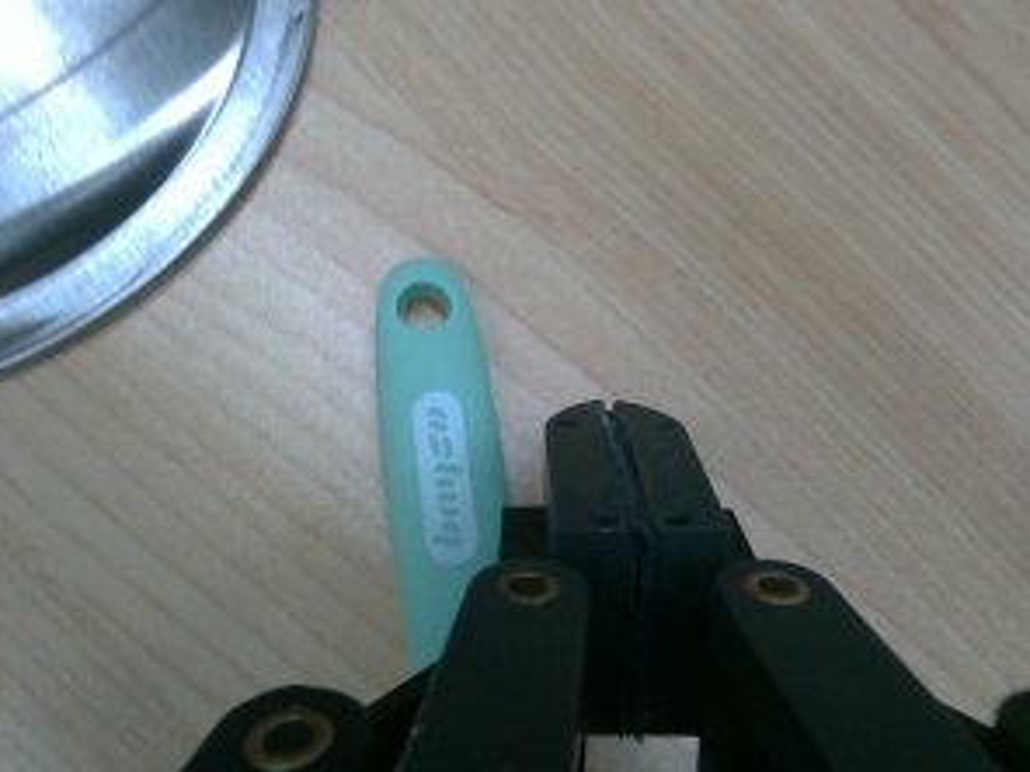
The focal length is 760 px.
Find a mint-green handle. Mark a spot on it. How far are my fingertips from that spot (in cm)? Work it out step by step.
Where the fingertips would meet: at (604, 460), depth ≈ 11.2 cm
Mint-green handle: at (436, 408), depth ≈ 10.9 cm
Ahead = object depth - fingertip depth = 10.9 - 11.2 = -0.3 cm
Right of the fingertips ≈ -2.4 cm
Down from the fingertips ≈ -0.8 cm
Straight-line distance = √(ahead² + right² + down²) = √((-0.3)² + (-2.4)² + (-0.8)²) = 2.5 cm
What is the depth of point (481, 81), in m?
0.132
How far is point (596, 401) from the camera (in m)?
0.121
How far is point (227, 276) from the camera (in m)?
0.118
